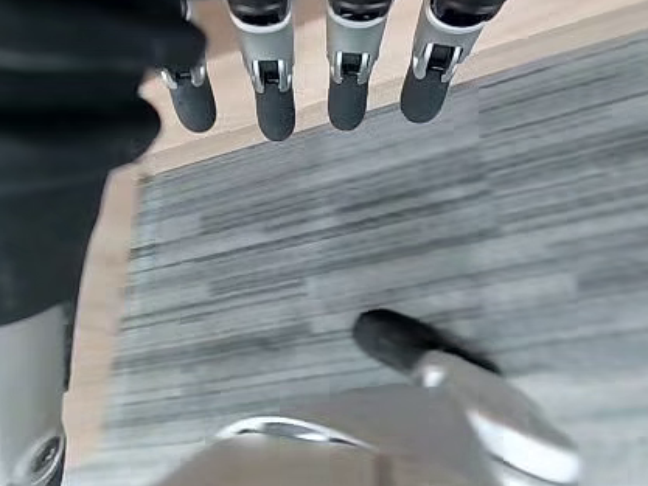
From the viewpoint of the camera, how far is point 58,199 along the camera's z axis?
0.056m

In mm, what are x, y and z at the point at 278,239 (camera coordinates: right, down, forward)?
(-66, -5, 701)

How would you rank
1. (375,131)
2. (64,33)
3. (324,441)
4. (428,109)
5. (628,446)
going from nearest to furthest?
(64,33), (428,109), (324,441), (628,446), (375,131)

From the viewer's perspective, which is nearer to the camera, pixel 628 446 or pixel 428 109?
pixel 428 109

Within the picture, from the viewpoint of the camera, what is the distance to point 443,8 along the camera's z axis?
0.119 metres

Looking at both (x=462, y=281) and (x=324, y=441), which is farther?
(x=462, y=281)

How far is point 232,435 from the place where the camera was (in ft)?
0.647

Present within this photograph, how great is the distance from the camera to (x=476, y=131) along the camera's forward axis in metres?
0.663

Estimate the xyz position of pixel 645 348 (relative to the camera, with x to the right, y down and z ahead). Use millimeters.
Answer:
(344, 114, 594)

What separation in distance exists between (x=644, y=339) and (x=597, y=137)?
234mm

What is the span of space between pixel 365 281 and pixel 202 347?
0.832ft

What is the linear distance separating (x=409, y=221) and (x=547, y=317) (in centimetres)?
19.2

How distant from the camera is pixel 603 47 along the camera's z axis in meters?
0.645

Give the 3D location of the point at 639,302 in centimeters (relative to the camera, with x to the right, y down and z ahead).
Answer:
(34.2, 6.4, 60.1)

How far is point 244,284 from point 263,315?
0.172 ft

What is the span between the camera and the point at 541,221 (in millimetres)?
632

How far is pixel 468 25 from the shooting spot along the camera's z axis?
5.14 inches

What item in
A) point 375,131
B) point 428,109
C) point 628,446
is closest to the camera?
point 428,109

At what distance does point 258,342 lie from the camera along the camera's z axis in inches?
27.04

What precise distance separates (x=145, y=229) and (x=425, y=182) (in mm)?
423

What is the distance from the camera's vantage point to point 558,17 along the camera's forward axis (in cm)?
59.5

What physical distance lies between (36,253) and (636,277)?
665 millimetres
